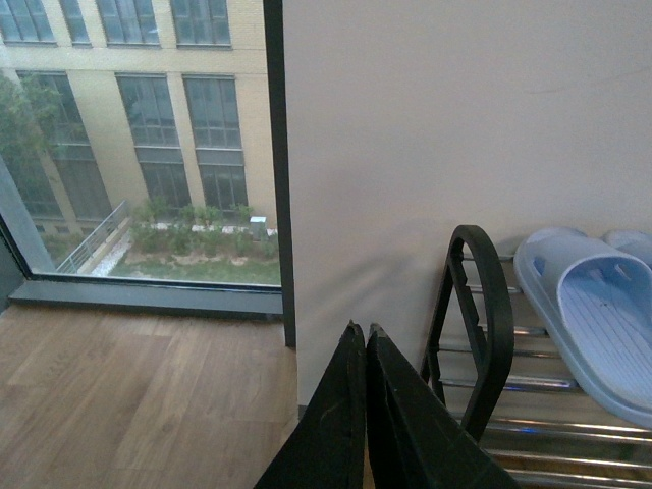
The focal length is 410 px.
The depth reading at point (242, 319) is 110.7 cm.
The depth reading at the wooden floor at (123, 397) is 89.7 cm.
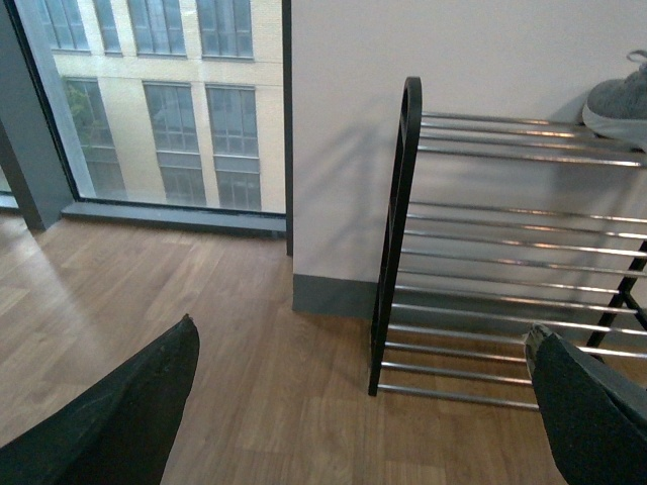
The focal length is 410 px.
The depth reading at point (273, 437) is 62.1 cm.
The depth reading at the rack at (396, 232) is 51.2 cm.
